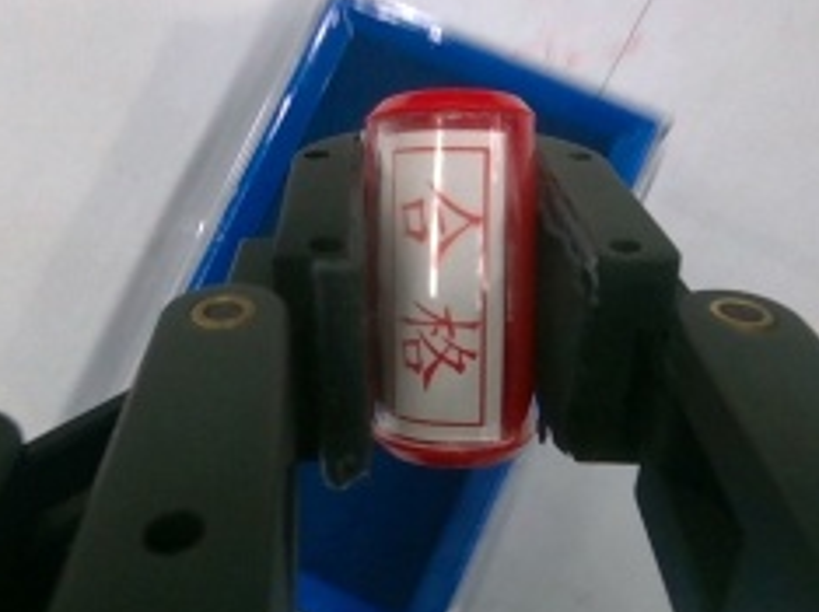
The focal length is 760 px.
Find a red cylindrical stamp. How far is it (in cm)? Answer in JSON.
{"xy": [446, 148], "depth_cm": 9.5}
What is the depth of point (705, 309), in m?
0.08
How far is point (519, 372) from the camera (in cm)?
9.9
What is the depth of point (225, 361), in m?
0.07
